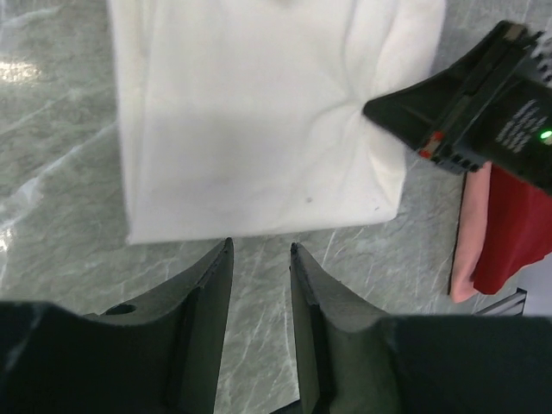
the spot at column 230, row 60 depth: 231 millimeters
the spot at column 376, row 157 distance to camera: 320 millimeters
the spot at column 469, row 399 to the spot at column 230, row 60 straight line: 239 millimeters
